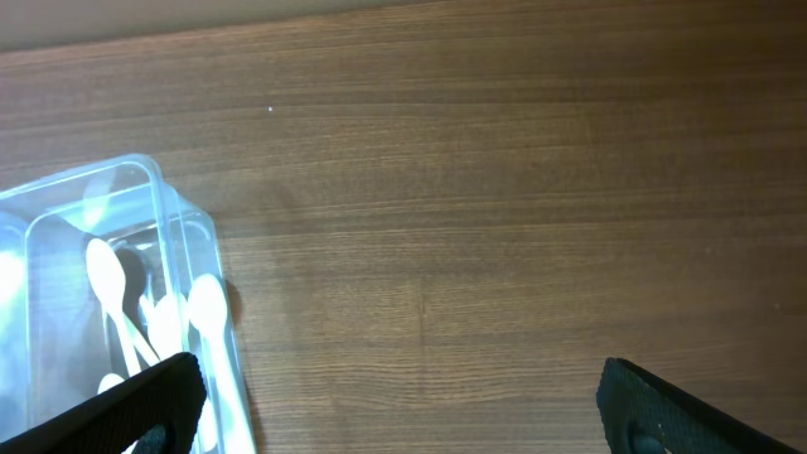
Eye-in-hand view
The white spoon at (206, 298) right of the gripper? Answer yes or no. no
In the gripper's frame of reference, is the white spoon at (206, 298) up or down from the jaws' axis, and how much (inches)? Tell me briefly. Move the gripper 5.0in down.
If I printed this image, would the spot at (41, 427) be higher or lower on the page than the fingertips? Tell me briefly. In the image, the spot at (41, 427) appears lower than the fingertips.
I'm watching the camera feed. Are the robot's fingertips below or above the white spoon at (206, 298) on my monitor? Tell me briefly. The robot's fingertips appear below the white spoon at (206, 298) in the photo.
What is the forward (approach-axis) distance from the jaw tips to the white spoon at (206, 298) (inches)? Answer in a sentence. The gripper's remaining advance to be level with the white spoon at (206, 298) is 8.4in.
